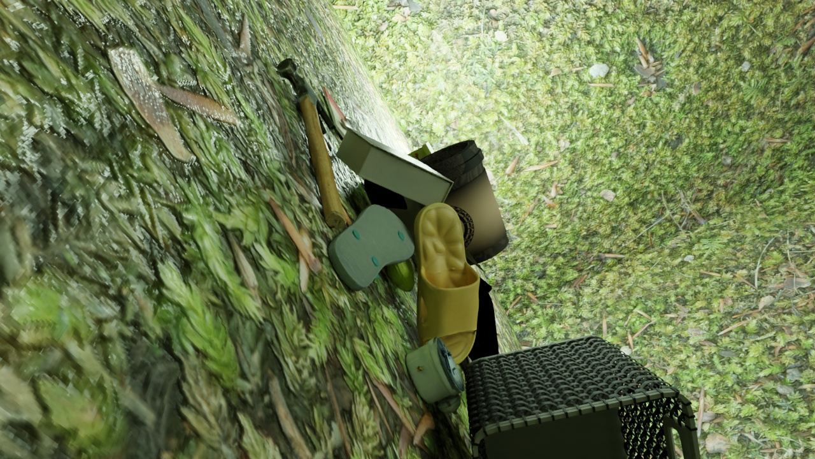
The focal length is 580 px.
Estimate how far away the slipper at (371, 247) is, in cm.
82.7
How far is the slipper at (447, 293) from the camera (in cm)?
92.4
